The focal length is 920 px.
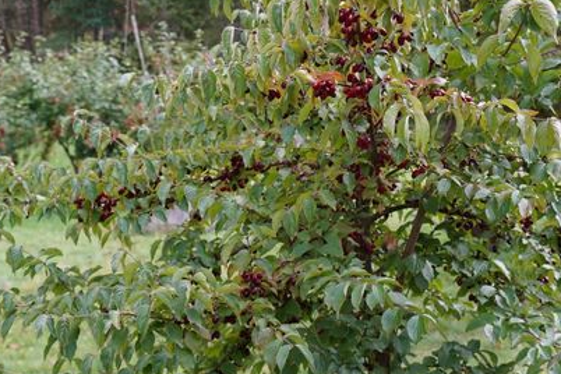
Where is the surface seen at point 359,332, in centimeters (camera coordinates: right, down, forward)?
(19, 35, 223)

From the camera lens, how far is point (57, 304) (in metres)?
2.14

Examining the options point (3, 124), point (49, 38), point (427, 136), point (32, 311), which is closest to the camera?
point (427, 136)

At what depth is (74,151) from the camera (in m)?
12.7

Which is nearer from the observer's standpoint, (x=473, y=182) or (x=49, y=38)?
(x=473, y=182)

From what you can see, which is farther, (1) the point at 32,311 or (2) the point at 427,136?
(1) the point at 32,311

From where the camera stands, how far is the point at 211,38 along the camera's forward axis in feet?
75.3

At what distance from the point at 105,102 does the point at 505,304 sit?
32.2 ft

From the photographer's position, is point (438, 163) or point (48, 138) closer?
point (438, 163)

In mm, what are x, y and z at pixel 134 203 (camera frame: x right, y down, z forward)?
(-378, 40, 2426)

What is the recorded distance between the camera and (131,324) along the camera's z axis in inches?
82.0

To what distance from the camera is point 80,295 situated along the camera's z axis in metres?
2.16

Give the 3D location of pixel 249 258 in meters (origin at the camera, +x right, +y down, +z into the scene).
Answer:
(-0.07, 0.17, 2.17)

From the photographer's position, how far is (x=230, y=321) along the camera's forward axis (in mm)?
2240

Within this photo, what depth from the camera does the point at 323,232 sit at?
7.33 feet

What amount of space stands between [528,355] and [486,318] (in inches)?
5.0

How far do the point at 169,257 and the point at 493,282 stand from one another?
848mm

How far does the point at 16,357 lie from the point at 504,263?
4.64 meters

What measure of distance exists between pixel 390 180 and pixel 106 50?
11.2 meters

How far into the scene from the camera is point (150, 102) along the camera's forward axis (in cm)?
254

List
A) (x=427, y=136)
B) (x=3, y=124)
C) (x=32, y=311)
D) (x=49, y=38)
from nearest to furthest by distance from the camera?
(x=427, y=136) → (x=32, y=311) → (x=3, y=124) → (x=49, y=38)

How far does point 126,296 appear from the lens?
200 centimetres

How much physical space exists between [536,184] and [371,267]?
0.51m
